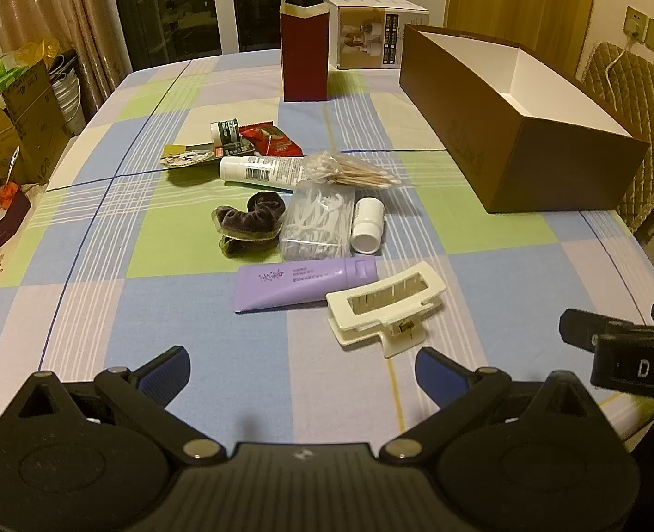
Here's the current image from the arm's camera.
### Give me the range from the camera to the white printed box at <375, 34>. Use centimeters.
The white printed box at <375, 34> sits about 53.1 cm away.

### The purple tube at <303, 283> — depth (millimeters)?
About 253 mm from the camera.

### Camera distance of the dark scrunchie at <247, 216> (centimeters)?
It's 26.8 cm away.

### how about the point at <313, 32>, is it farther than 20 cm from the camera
yes

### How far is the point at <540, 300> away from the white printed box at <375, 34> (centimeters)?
Close to 53.7 cm.

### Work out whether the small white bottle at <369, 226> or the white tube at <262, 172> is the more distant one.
The white tube, I'd say.

